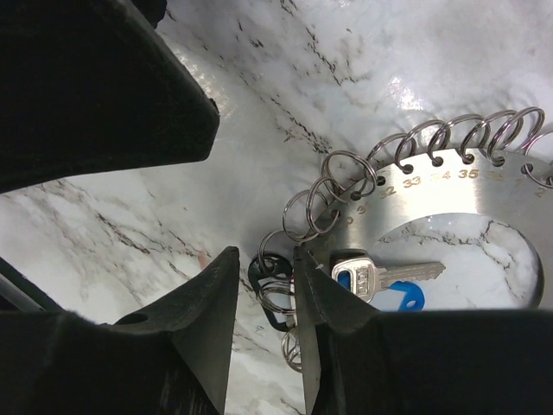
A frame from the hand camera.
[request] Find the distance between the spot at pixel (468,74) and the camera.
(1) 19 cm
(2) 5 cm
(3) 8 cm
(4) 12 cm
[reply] (4) 12 cm
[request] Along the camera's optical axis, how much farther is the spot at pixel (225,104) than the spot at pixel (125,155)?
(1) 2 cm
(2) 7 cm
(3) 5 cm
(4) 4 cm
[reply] (2) 7 cm
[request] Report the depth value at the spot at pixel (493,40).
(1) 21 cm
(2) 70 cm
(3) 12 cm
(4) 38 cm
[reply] (3) 12 cm
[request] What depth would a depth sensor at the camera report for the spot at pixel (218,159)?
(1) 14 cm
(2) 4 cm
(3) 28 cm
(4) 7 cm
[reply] (1) 14 cm
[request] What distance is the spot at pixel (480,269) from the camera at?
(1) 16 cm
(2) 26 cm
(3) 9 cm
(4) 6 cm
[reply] (1) 16 cm
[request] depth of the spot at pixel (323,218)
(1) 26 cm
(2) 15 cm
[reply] (2) 15 cm
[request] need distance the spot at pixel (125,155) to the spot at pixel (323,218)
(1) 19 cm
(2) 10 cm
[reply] (2) 10 cm
